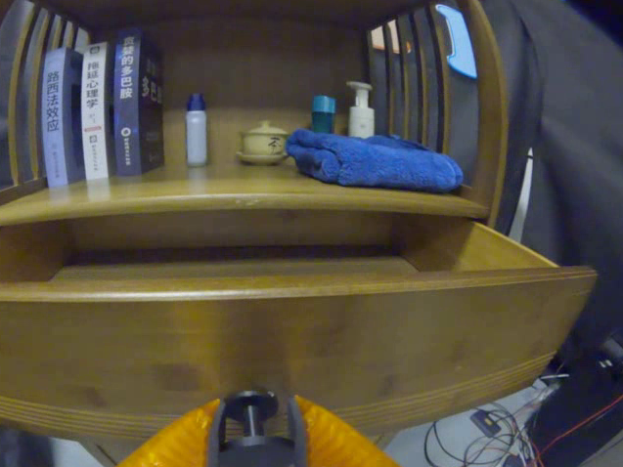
**how far away is the point at (x=386, y=364) from the camera in this shot
In millimeters, please.**
About 143 mm.

**Judging from the image, how far is the point at (x=228, y=375) from the point at (x=96, y=114) (millimeters)?**
About 439 mm.

**Between the point at (x=386, y=364) and the point at (x=39, y=268), what's the distance (millimeters)?**
About 395 mm.

**Tell me the distance between the camera and the point at (x=228, y=375). In millimeters, please.**
About 122 mm.

**distance from camera to the point at (x=344, y=101) (millimeters)?**
About 597 mm.

